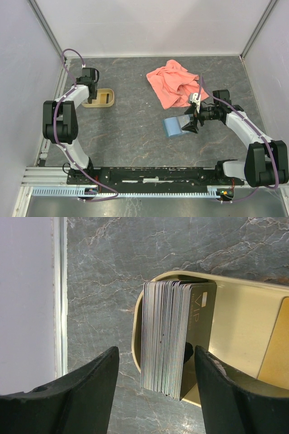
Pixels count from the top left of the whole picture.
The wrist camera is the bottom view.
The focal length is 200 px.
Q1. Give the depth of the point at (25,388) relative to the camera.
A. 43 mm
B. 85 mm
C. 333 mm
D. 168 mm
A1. C. 333 mm

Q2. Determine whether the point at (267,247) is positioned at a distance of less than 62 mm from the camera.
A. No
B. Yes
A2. A. No

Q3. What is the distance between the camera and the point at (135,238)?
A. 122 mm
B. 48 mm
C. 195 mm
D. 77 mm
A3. C. 195 mm

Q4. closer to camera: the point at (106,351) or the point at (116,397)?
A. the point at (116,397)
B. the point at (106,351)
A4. B. the point at (106,351)

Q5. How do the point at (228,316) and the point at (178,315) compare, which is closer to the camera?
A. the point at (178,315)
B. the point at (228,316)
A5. A. the point at (178,315)

